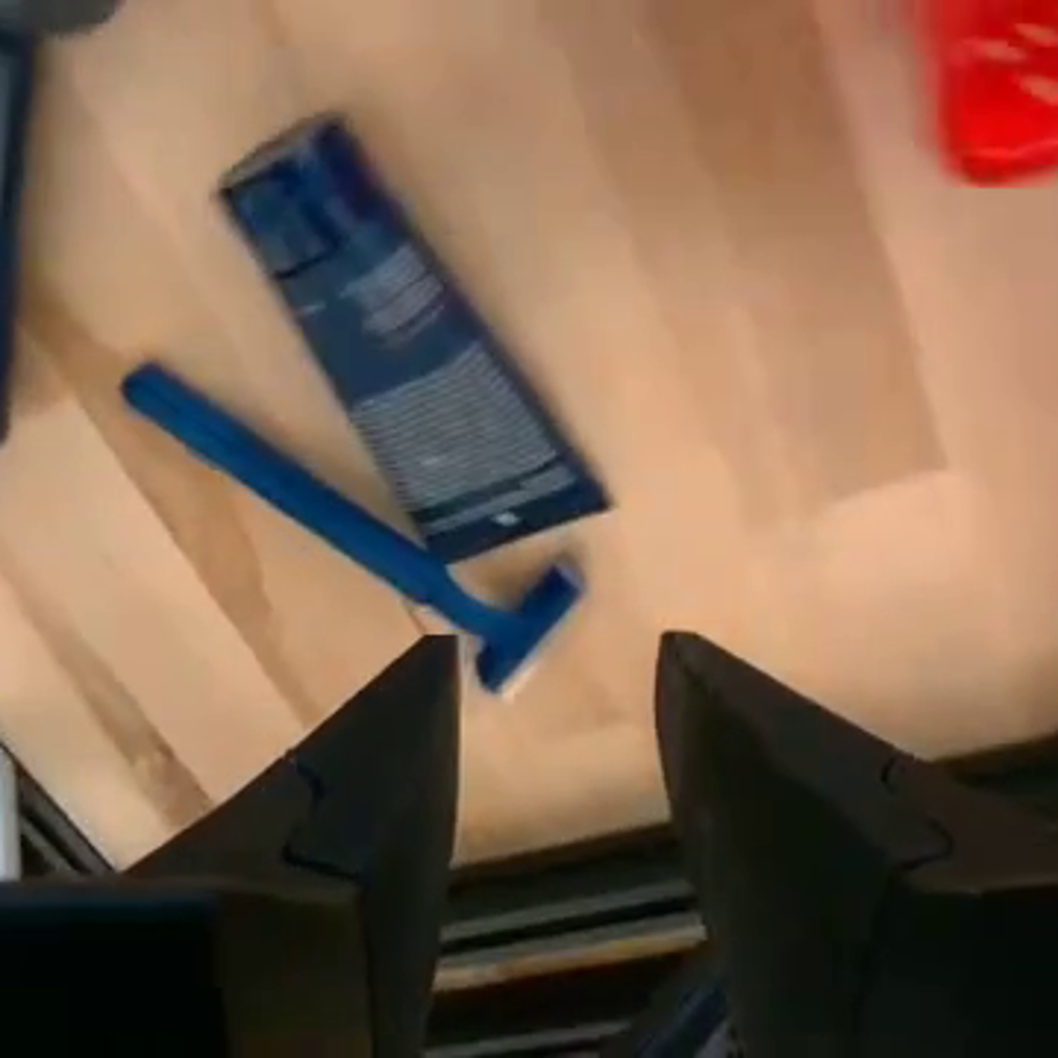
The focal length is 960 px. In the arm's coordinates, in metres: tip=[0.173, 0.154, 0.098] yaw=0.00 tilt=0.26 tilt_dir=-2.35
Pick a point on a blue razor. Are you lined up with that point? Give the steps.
Blue razor: at (345, 530)
Going straight down, the gripper lands at: (628, 353)
Gap right in the image ≈ -0.062 m
Gap up in the image ≈ -0.043 m
Image right, in the arm's axes = (cos(yaw), sin(yaw)) = (cos(0.00), sin(0.00)) = (1.000, 0.000)
Image up, in the arm's axes = (-sin(yaw), cos(yaw)) = (0.000, 1.000)
Move = gap right · image right + gap up · image up = -0.062 · (1.000, 0.000) + (-0.043) · (0.000, 1.000) = (-0.062, -0.043) m
New position = tip + move = (0.173, 0.154) + (-0.062, -0.043) = (0.111, 0.111) m
Length of the move = √((-0.062)² + (-0.043)²) = 0.075 m
Lined up (within 0.02 m)? 0.075 ≥ 0.02, so no
